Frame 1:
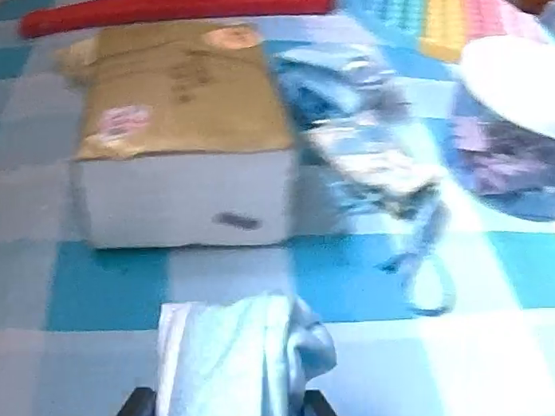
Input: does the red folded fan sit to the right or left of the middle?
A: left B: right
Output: A: left
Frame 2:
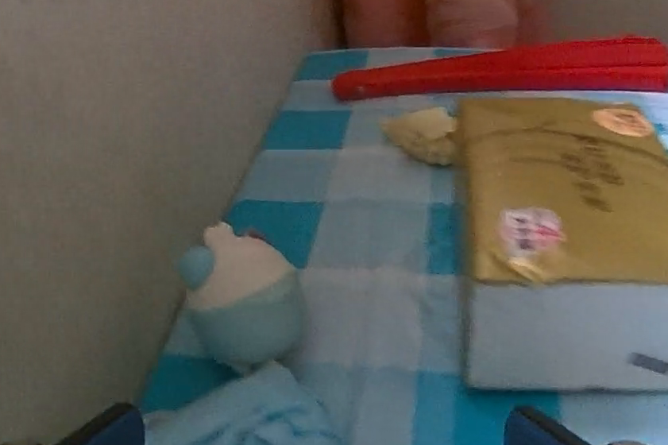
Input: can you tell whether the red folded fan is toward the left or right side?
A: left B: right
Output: B: right
